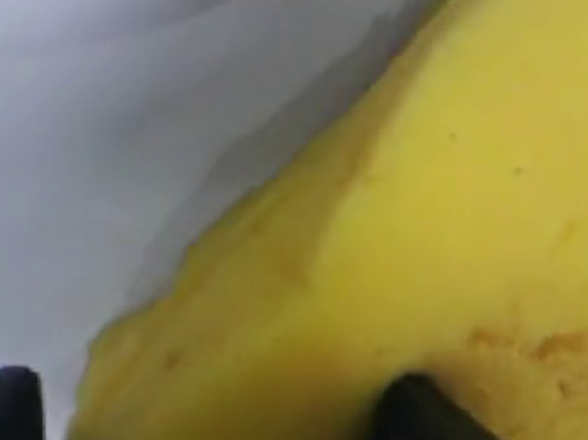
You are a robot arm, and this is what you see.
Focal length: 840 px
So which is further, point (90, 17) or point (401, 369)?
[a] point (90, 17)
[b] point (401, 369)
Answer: [a]
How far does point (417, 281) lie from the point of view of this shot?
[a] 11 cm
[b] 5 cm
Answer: [a]
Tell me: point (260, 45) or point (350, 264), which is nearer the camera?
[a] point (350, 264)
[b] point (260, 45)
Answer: [a]
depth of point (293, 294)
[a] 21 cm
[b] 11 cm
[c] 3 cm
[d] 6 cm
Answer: [b]
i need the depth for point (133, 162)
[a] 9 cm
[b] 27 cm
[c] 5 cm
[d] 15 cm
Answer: [d]
